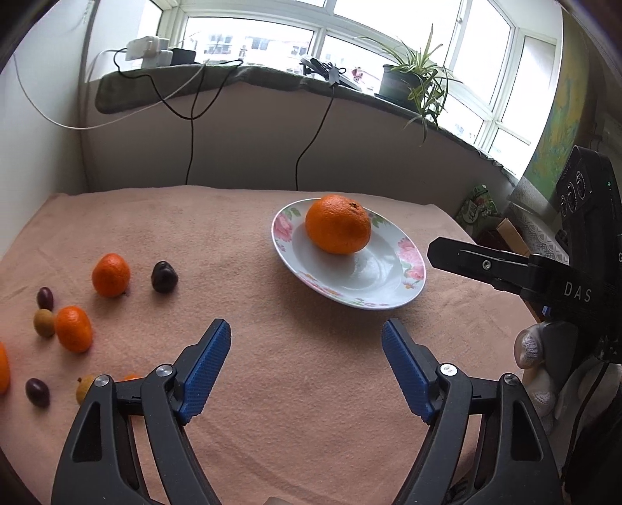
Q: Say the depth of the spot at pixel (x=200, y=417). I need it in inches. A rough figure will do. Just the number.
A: 5
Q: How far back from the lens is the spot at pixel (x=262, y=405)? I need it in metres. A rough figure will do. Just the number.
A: 0.14
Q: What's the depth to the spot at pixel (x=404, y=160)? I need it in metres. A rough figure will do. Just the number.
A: 0.56
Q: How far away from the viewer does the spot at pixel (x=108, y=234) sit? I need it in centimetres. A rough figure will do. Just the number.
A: 21
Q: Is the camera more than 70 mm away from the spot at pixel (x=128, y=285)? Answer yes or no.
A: yes
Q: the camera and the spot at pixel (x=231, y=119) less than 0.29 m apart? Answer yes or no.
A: no
